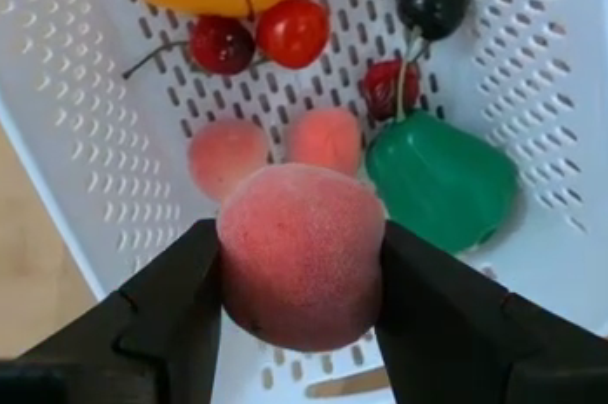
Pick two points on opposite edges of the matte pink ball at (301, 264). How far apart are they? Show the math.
Physical size ≈ 3.1 cm
Edges: (301, 164), (301, 350)
Size in pixels = 350 − 164 = 186 px
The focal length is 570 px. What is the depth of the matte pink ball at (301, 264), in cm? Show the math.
Depth = focal length × physical size ÷ size in pixels = 570 × 3.1 ÷ 186 = 9.5 cm
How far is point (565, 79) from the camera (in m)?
0.158
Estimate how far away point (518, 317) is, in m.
0.068
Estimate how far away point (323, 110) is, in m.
0.219
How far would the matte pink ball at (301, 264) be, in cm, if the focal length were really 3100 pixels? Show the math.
Depth = focal length × physical size ÷ size in pixels = 3100 × 3.1 ÷ 186 = 51.7 cm
